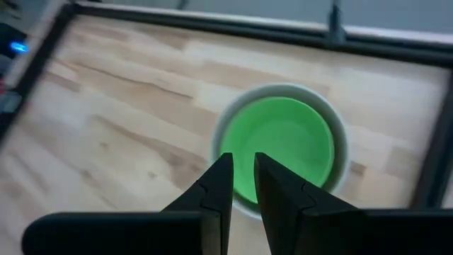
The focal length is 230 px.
In the image, the sideways direction toward the pale grey-white bowl near column 294, row 91 for the gripper is right.
Looking at the green bowl near column 277, row 127, you'd find the gripper off to the left in this shot.
